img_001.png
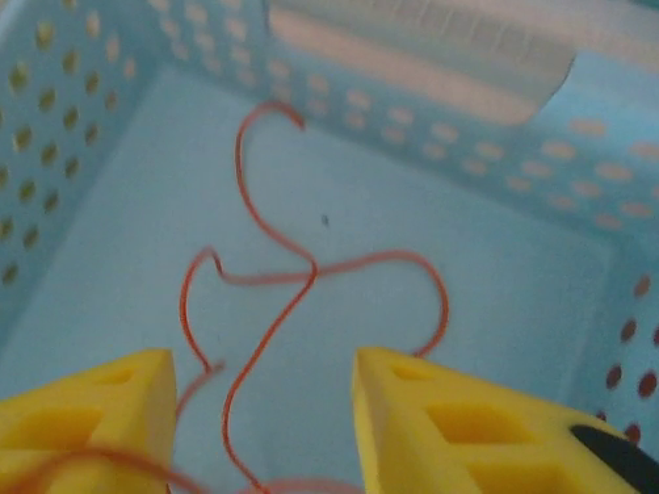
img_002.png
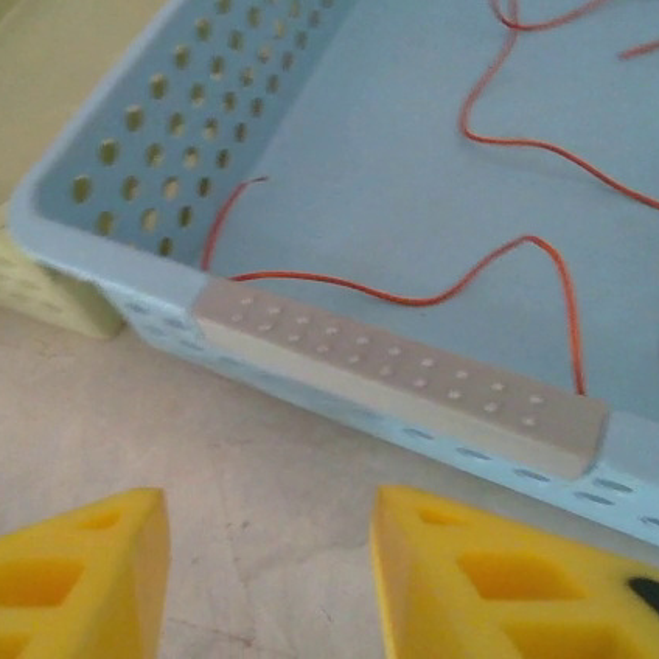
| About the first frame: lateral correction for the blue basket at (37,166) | Left |
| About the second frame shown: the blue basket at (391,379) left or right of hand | Right |
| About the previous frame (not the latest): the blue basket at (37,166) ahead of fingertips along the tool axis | 9 centimetres |
